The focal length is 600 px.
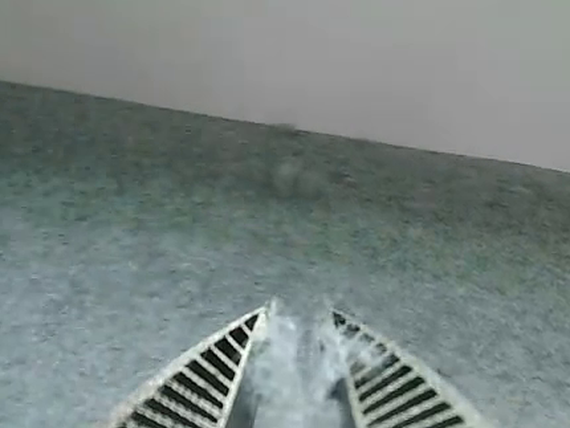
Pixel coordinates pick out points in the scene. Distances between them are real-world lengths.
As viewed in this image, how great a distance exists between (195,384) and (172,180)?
0.972 feet

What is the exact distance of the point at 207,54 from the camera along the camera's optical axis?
0.452 meters

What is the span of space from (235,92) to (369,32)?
110mm

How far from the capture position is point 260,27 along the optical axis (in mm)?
435

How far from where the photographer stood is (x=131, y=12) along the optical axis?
0.441 meters

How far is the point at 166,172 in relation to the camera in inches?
15.72

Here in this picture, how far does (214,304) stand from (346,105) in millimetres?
219

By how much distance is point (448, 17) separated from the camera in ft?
1.361

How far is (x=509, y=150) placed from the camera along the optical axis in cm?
46.2

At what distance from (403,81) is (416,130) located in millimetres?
41

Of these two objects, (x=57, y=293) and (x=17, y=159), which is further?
(x=17, y=159)

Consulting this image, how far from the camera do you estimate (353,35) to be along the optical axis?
43.0 centimetres

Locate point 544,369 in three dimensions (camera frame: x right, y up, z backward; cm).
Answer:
(12.8, -7.6, -29.0)

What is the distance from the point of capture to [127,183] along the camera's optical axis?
38.4cm

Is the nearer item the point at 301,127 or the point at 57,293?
the point at 57,293

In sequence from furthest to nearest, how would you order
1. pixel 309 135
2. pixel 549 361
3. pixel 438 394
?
pixel 309 135
pixel 549 361
pixel 438 394

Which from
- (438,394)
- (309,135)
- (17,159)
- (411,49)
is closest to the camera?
(438,394)

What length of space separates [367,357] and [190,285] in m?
0.209

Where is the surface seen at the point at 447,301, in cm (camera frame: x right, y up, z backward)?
(8.9, -4.8, -32.4)

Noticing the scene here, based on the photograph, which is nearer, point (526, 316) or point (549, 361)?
point (549, 361)

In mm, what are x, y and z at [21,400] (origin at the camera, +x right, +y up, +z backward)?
(-106, -76, -246)

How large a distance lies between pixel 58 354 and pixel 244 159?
20.0 cm

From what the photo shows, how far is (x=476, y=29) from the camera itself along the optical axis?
417 mm
